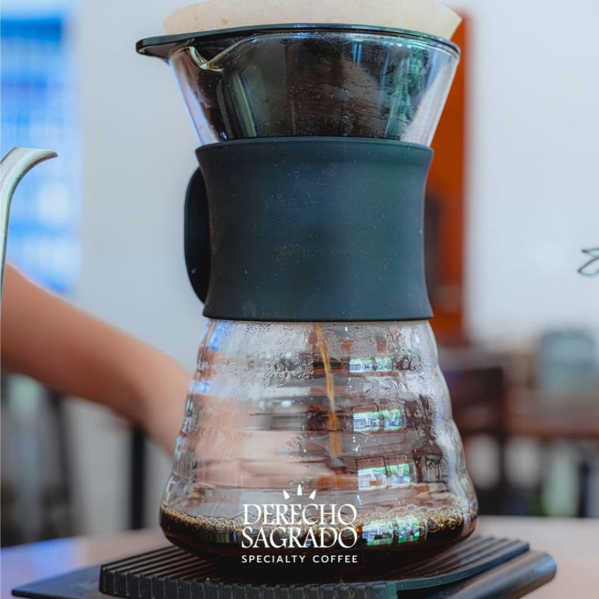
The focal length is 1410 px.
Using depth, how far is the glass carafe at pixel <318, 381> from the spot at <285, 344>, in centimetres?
~1.9 centimetres
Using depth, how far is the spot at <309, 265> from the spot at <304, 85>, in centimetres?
~6.6 centimetres
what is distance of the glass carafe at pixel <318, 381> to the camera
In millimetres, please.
~518 millimetres
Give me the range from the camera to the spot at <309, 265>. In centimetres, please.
~51.3 centimetres
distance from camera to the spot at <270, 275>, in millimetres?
~517 millimetres
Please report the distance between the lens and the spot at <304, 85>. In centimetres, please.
~51.2 centimetres
